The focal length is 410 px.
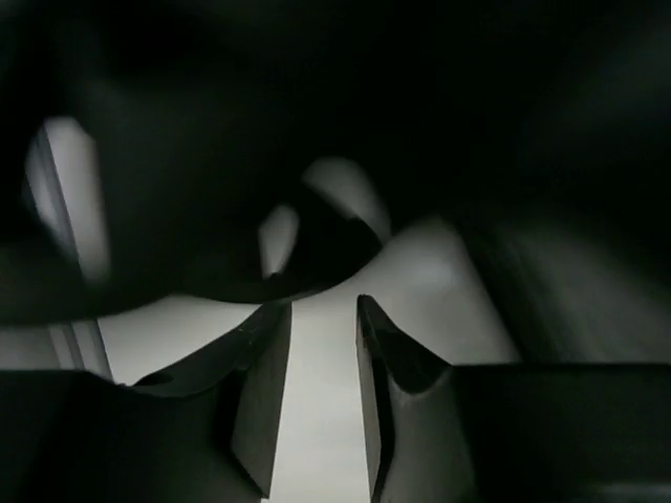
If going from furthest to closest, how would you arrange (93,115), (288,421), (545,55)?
(288,421) → (93,115) → (545,55)

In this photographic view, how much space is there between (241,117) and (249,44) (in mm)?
31

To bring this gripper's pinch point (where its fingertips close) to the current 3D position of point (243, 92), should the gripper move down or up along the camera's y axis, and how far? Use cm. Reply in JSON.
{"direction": "up", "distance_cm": 8.8}

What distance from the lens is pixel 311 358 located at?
0.27 metres

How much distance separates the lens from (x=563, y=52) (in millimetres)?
165

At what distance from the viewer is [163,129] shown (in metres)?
0.19

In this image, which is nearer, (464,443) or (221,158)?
(464,443)

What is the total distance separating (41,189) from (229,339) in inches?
6.97

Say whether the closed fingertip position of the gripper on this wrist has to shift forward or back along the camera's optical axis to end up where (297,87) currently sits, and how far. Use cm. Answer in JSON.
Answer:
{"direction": "forward", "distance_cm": 3.3}

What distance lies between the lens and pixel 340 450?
30.0cm

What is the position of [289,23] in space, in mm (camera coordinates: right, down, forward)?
(-18, -95, 172)

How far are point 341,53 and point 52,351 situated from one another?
0.850 feet

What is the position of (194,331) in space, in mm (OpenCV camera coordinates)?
(-89, 51, 263)

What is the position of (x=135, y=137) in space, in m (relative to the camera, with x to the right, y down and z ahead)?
(-0.094, -0.054, 0.197)

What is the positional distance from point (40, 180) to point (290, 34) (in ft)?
0.49

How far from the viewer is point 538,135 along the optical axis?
17.6 cm

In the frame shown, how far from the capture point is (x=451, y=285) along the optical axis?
242 millimetres

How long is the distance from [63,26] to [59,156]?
60mm

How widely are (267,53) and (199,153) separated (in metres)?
0.06

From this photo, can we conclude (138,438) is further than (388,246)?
No

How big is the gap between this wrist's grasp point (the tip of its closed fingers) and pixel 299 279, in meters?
0.09

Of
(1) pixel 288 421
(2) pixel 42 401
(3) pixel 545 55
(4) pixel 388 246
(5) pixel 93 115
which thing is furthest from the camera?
(1) pixel 288 421

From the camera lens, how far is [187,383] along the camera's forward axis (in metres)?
0.07

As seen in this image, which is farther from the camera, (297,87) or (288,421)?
(288,421)

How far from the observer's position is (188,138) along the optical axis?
195 mm

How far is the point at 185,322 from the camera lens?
259 millimetres

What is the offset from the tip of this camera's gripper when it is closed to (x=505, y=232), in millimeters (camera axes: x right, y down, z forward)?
(85, -25, 40)
